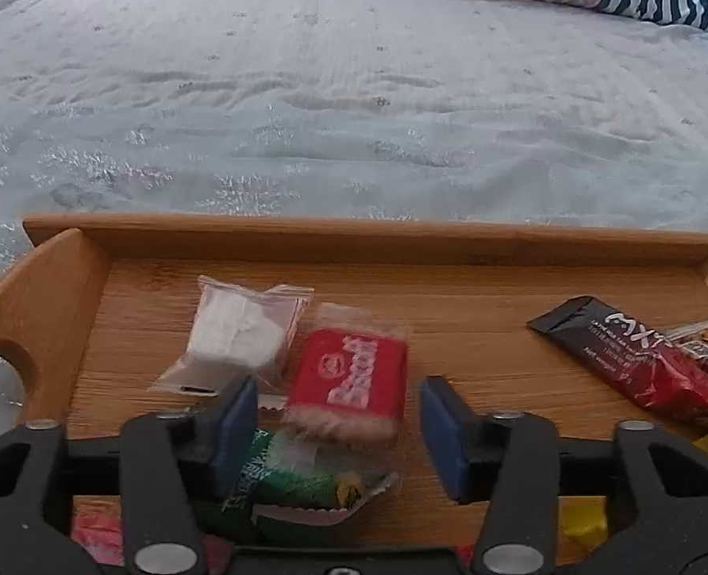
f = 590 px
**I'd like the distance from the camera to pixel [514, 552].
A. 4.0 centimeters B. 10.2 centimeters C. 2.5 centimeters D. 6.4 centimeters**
D.

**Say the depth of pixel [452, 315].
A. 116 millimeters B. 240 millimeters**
B.

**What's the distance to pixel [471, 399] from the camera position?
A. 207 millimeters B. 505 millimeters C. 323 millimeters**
A.

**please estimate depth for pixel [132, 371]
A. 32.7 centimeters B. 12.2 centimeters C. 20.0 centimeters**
C.

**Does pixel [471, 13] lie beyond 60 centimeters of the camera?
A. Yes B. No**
A.

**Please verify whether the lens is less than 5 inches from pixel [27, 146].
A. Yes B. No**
B.

